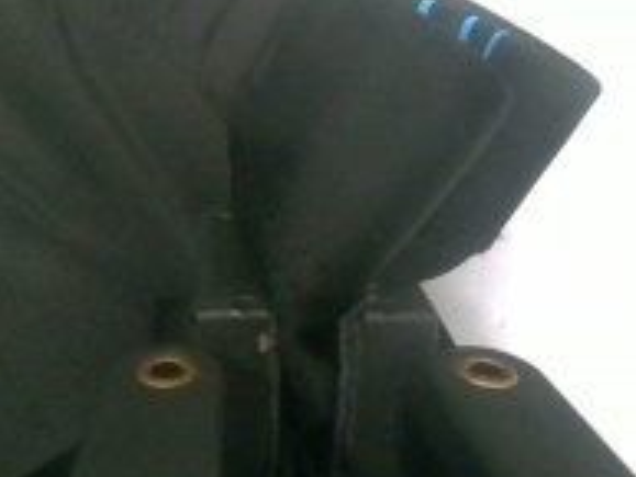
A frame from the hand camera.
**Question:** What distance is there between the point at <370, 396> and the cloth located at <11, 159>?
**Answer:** about 8.4 cm

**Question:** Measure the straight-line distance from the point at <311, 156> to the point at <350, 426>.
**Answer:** about 3.8 cm

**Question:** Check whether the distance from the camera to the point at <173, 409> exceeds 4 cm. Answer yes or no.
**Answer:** yes

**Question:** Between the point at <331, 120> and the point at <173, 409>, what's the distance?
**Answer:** about 5.1 cm

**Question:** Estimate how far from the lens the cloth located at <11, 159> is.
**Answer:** about 12.6 cm

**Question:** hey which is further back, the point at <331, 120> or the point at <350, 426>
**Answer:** the point at <331, 120>

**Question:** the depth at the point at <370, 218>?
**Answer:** about 9.5 cm

